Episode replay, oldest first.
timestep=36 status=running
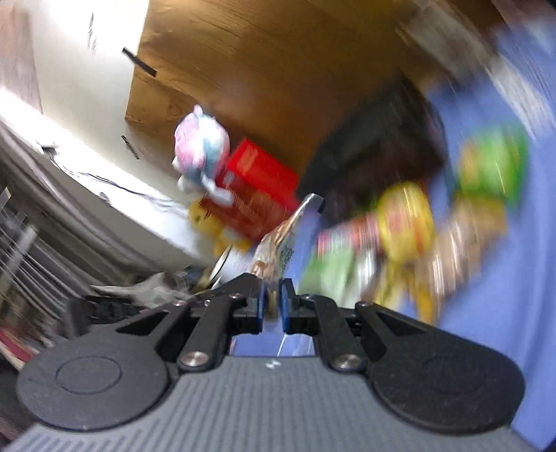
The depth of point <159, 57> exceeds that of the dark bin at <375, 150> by 19.2 centimetres.
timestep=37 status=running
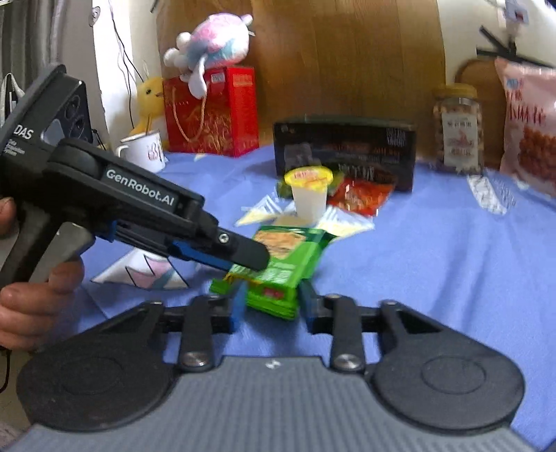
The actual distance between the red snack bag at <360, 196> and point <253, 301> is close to 18.3 centimetres.
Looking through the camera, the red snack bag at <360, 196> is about 27.5 centimetres away.
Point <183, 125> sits 53.8 centimetres from the camera.
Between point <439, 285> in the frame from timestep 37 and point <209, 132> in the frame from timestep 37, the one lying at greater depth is point <209, 132> in the frame from timestep 37.
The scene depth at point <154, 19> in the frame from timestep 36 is 35.7 centimetres.
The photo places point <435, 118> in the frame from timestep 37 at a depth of 34.4 centimetres.
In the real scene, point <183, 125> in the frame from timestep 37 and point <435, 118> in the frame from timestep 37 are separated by 51.6 centimetres, point to point.
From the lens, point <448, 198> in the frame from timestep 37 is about 26.4 centimetres away.
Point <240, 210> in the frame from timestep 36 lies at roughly 60.7 centimetres from the camera.
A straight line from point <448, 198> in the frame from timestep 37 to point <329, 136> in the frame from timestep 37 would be 17.3 centimetres long.
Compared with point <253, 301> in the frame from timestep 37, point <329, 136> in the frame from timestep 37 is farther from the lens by 16.5 centimetres.
